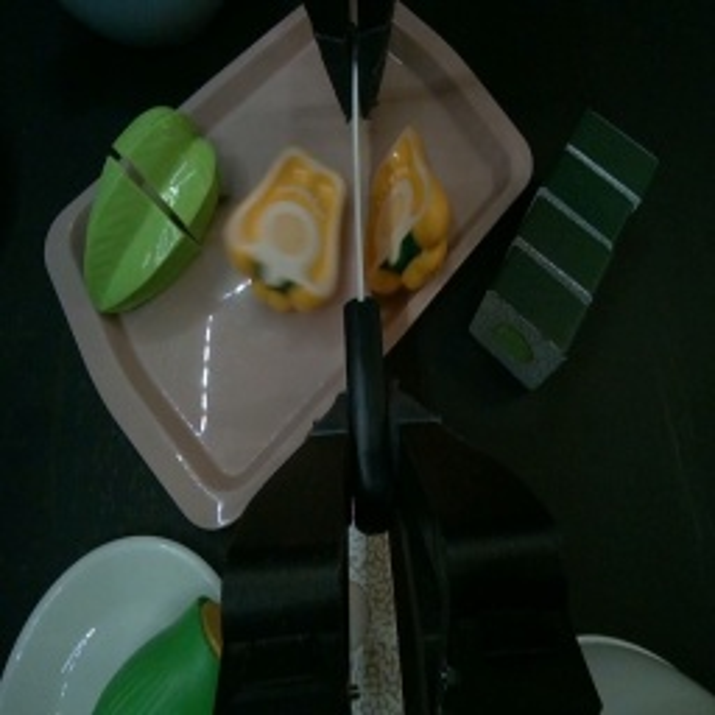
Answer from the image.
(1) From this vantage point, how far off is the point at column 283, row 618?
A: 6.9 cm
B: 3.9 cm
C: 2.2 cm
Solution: A
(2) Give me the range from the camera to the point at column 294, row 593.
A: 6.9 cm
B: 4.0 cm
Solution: A
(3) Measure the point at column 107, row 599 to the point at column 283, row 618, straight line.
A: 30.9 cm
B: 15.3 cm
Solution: B
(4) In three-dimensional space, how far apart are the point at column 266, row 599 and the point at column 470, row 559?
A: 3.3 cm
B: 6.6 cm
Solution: A
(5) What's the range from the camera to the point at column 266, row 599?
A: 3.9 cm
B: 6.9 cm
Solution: B
